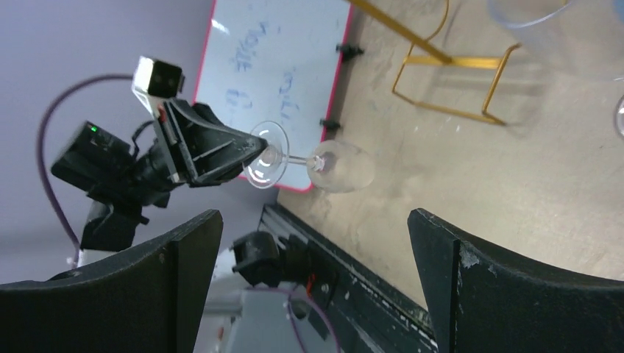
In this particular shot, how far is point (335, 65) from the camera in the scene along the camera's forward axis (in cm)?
63.8

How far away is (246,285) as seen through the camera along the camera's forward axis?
0.559 metres

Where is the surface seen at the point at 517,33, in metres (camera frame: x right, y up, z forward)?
(0.095, 0.070, 0.150)

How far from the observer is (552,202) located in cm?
30.0

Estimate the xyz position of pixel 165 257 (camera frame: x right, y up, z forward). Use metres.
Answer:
(-0.045, -0.022, 0.095)

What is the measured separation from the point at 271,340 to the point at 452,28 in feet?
2.260

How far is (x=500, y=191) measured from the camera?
346 millimetres

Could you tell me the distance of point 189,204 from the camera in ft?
2.569

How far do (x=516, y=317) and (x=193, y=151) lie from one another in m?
0.334

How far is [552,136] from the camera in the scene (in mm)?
311

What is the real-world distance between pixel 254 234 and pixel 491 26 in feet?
1.541

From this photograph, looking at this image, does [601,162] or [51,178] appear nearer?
[601,162]

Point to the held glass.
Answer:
(340, 166)

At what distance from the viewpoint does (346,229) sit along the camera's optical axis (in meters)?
0.562

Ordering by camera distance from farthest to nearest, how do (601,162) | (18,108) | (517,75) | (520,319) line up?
(18,108) > (517,75) > (601,162) > (520,319)

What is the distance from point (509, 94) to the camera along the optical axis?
0.357m

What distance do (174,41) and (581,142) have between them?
74.2cm

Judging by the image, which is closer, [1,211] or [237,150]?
[237,150]
